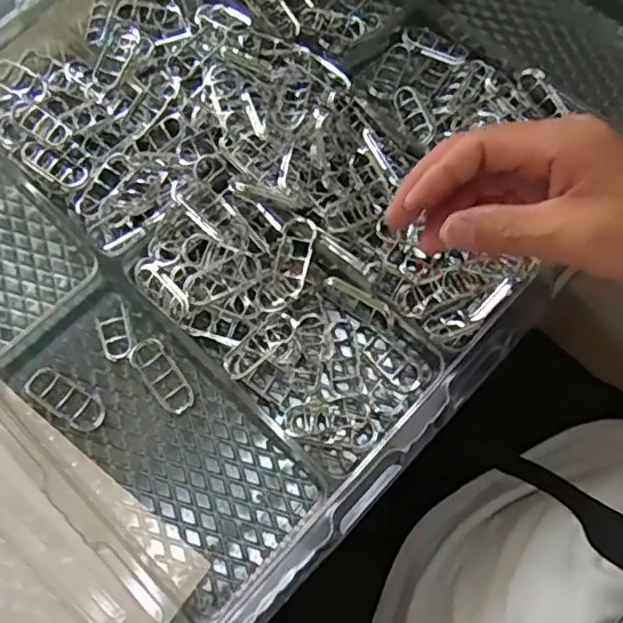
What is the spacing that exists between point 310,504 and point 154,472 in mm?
95

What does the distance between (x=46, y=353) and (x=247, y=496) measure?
15.8cm

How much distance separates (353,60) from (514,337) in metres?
0.24

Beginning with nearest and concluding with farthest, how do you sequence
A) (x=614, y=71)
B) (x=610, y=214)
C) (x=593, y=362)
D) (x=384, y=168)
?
(x=610, y=214) → (x=384, y=168) → (x=614, y=71) → (x=593, y=362)

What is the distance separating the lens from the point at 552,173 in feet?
1.00

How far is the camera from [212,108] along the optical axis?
1.436ft

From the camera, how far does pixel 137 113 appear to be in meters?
0.45

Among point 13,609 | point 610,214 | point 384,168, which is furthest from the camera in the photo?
point 384,168

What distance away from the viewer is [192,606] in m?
0.35

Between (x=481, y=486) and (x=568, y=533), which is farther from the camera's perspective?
(x=481, y=486)

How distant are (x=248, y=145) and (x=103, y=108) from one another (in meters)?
0.12

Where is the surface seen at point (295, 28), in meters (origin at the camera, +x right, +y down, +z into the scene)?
(-0.013, -0.222, 0.494)

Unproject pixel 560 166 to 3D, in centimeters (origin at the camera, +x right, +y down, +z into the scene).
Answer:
(11.5, -6.8, 30.1)

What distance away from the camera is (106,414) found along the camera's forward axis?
39.4cm

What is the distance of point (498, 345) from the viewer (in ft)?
1.34

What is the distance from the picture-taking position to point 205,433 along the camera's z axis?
1.290ft

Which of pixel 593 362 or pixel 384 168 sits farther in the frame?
pixel 593 362

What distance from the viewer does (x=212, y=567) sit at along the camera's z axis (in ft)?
1.20

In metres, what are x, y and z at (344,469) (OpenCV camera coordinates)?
(0.019, 0.095, 0.389)

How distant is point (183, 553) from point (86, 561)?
2.18 inches

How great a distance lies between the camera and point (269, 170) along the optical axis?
41.9 cm

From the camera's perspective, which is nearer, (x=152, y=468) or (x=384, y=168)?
(x=152, y=468)

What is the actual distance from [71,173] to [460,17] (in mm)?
321
